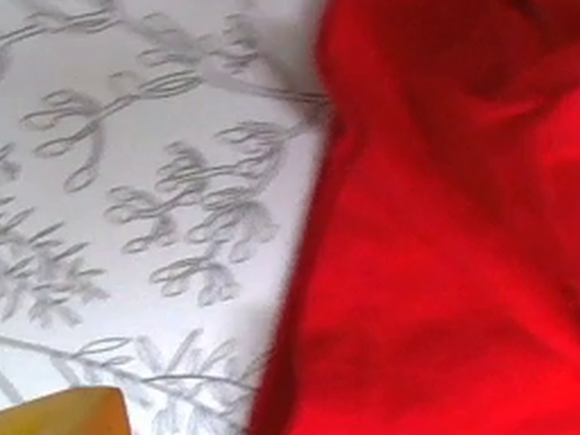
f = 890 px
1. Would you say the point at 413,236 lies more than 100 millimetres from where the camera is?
Yes.
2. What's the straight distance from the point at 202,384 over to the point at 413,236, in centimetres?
5.0 centimetres.
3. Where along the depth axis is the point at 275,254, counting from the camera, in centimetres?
18.1 centimetres.
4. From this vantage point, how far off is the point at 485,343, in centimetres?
18.7 centimetres.
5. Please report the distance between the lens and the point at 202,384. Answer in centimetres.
17.8 centimetres.
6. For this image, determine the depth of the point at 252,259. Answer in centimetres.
17.9 centimetres.
